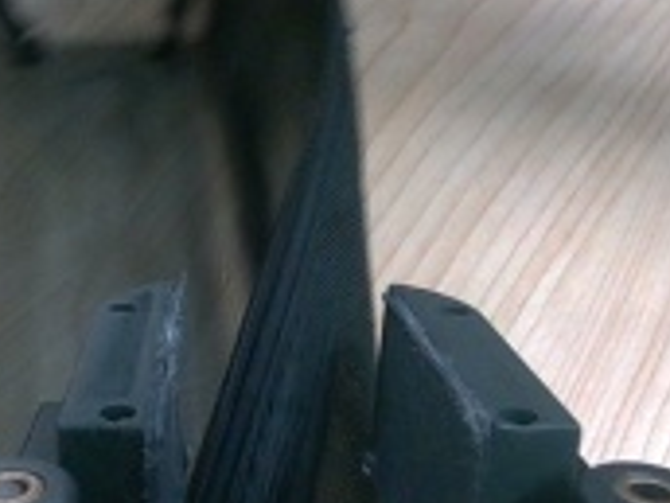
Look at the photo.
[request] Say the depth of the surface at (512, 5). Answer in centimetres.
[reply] 28.9 cm
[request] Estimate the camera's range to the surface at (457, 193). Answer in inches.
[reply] 9.0 in
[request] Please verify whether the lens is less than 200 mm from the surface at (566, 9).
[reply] no
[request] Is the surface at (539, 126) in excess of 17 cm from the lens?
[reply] yes
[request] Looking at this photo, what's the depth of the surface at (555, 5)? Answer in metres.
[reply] 0.292 m
